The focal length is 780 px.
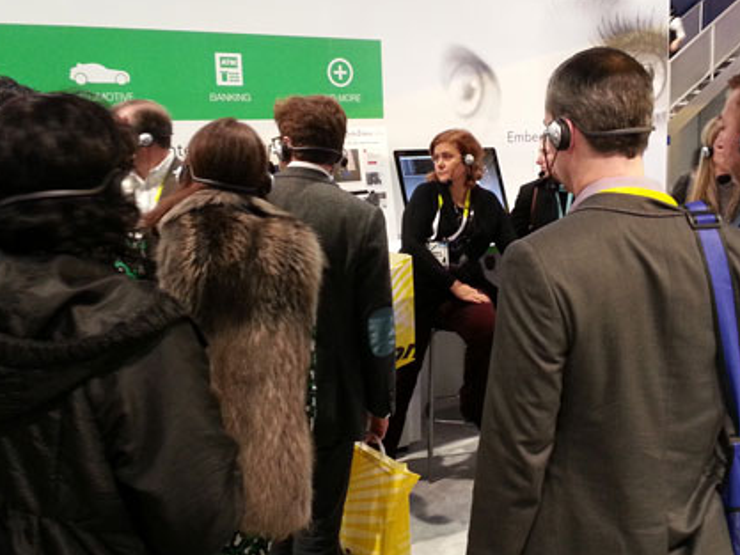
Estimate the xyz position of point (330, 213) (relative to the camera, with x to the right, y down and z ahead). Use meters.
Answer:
(-0.11, -0.19, 2.29)

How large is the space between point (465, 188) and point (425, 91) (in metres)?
1.18

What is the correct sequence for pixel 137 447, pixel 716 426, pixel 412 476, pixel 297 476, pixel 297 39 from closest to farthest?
pixel 137 447 < pixel 716 426 < pixel 297 476 < pixel 412 476 < pixel 297 39

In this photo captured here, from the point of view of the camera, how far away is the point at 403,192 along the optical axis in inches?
193

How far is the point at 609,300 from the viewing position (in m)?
1.31

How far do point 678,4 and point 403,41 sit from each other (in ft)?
27.4

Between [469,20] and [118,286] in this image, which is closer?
[118,286]

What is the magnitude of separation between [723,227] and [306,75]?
141 inches

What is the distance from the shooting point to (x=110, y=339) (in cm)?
111

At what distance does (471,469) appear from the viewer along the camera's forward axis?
4.17m

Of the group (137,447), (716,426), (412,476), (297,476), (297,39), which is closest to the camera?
(137,447)

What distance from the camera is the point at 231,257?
179 cm

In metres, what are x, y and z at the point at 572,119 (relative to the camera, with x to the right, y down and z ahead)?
(0.37, -0.29, 1.38)

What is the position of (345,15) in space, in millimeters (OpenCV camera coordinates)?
(-151, -1599, 4702)

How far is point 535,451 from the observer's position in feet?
4.50

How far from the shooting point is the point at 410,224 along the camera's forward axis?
4.01 m

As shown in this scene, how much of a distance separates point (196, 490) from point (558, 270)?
668mm

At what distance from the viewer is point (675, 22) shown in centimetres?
648

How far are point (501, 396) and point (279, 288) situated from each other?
65 centimetres

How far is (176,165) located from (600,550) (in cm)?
253

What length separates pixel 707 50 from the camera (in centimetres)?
1070

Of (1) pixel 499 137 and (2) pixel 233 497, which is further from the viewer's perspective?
(1) pixel 499 137

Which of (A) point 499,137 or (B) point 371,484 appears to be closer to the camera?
(B) point 371,484
